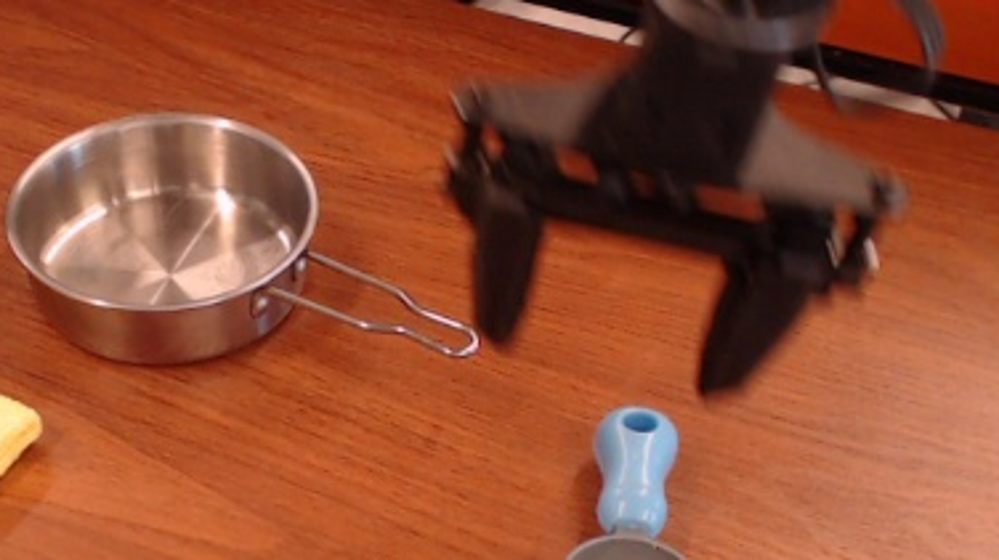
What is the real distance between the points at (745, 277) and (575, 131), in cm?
5.3
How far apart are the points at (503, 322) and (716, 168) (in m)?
0.070
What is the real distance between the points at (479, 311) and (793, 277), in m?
0.077
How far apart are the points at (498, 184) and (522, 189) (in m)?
0.006
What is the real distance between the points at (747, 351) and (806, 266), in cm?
3.0
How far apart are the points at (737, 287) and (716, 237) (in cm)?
2.2
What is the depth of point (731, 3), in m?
0.321
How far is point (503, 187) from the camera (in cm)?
36.9
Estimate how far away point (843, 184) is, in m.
0.361
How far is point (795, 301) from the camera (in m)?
0.371
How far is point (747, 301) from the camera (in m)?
0.374
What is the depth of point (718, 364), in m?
0.393
